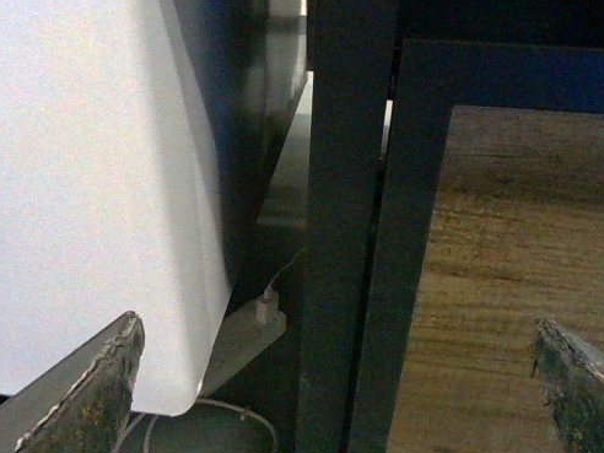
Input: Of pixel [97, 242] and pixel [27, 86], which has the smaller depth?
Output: pixel [27, 86]
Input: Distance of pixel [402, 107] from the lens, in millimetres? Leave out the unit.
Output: 223
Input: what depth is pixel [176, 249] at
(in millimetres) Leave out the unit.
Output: 258
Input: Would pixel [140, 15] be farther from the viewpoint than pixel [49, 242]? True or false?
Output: False
